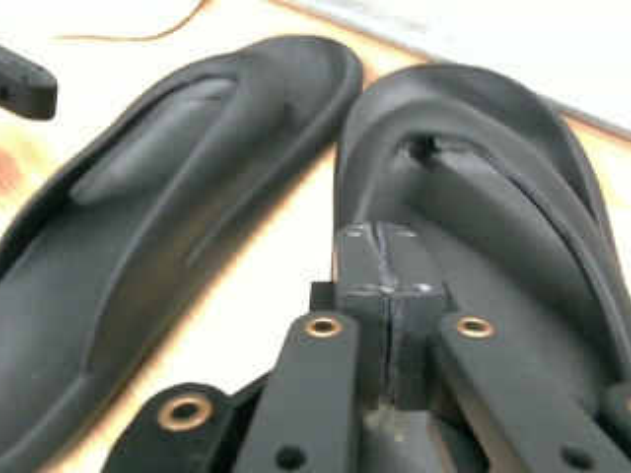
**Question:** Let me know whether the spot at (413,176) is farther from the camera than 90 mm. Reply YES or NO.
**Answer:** YES

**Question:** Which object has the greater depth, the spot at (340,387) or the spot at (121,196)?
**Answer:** the spot at (121,196)

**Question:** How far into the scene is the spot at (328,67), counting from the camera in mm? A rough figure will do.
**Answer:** 246 mm

